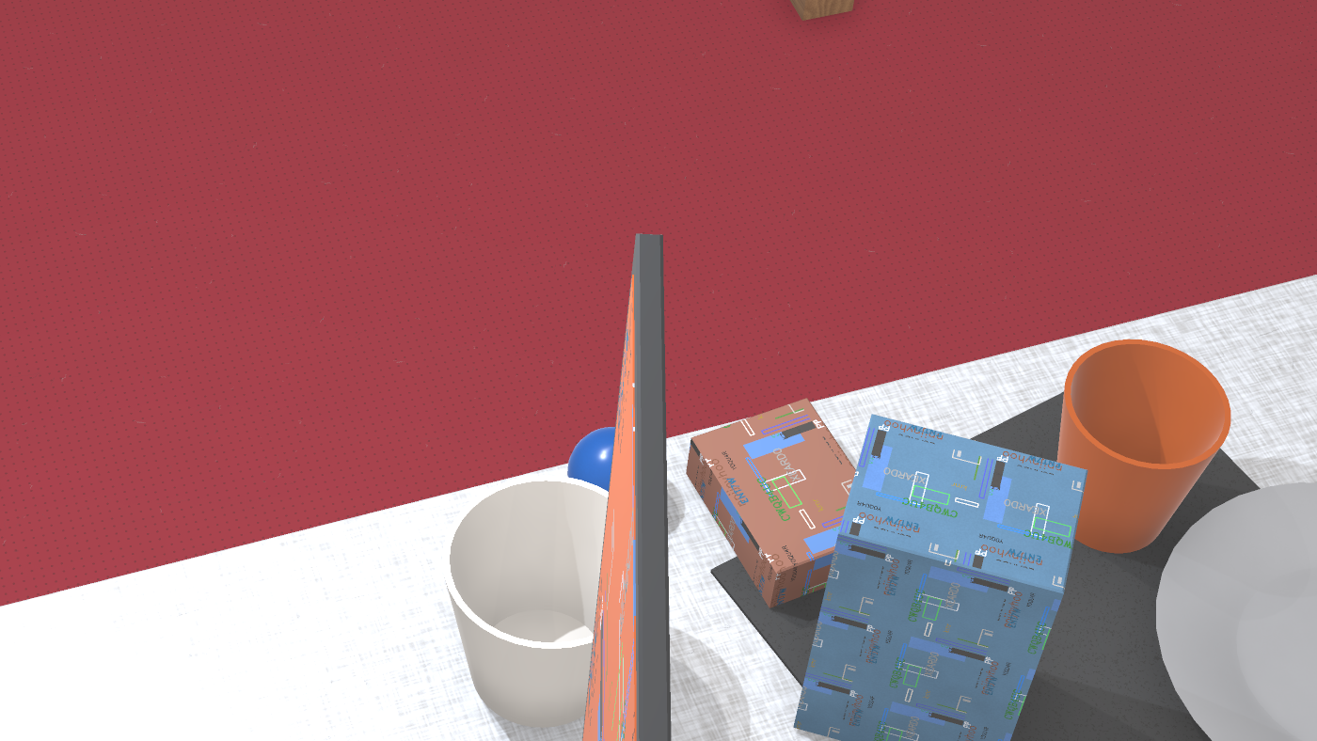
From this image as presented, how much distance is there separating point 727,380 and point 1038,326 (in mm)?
314

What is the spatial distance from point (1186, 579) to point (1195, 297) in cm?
126.4

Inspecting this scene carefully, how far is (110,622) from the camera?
1.07m

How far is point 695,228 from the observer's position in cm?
234.4

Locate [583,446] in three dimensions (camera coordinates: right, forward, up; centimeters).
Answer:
(-3.5, 111.3, -3.5)

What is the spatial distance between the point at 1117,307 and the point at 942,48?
1.268ft

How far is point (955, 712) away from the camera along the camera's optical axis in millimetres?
1021

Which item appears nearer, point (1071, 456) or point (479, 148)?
point (1071, 456)

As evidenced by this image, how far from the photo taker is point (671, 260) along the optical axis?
2314 millimetres

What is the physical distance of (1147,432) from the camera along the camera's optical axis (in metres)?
1.15

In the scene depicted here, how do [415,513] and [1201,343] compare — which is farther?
[1201,343]

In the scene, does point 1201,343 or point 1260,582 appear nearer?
point 1260,582

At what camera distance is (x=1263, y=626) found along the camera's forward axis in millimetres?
1116

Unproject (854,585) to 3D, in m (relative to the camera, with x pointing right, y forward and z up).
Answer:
(0.080, 0.974, -0.088)

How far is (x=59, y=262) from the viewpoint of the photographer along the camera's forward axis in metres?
2.25

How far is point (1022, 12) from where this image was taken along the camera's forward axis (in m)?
2.59

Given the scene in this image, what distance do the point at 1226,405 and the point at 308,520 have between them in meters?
1.14

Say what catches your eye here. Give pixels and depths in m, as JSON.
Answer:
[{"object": "box", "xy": [939, 589], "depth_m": 0.961}]
